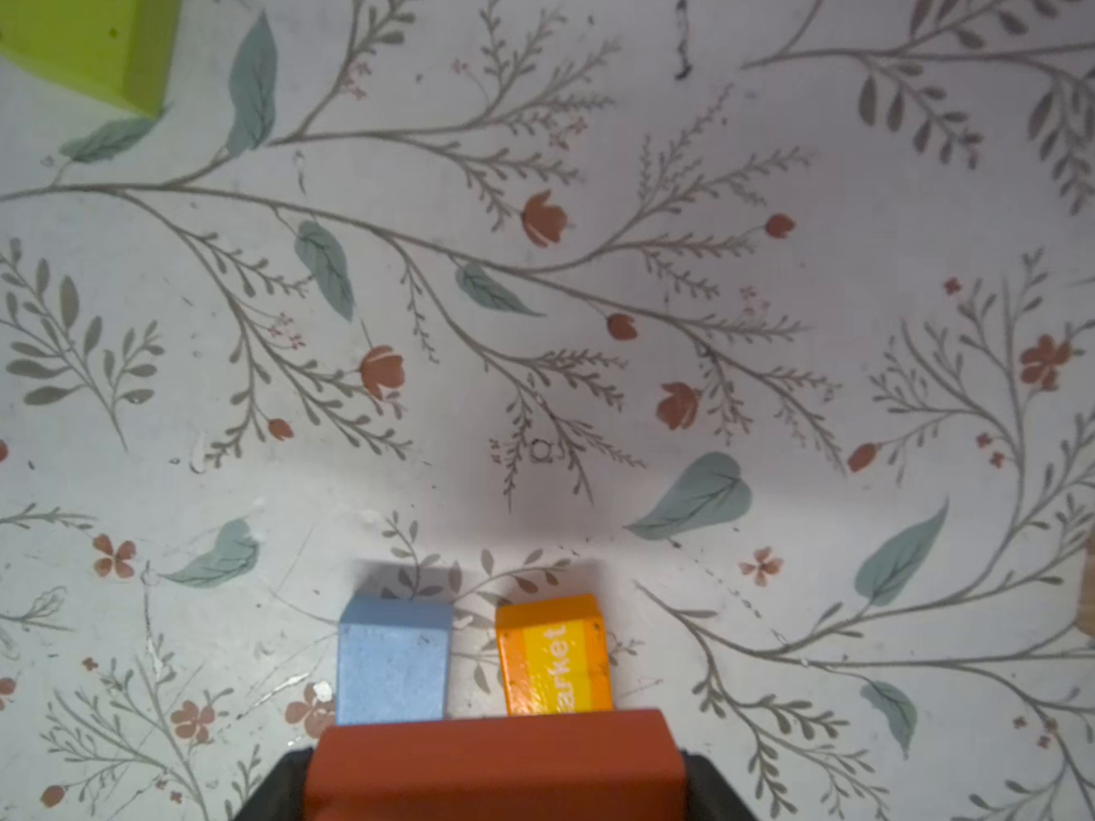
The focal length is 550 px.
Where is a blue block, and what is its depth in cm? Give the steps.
Location: (391, 631)
Opposite edges: (338, 660), (448, 666)
Apparent size = √((448 - 338)² + (666 - 660)²) = 110 px
Actual size ≈ 2.8 cm
Distance from the camera = focal length × actual size / apparent size = 550 × 2.8 / 110 = 14.0 cm
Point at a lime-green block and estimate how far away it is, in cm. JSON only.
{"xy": [96, 43], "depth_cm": 11.4}
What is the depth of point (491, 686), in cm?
15.9
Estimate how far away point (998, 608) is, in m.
0.158
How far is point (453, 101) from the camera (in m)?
0.130
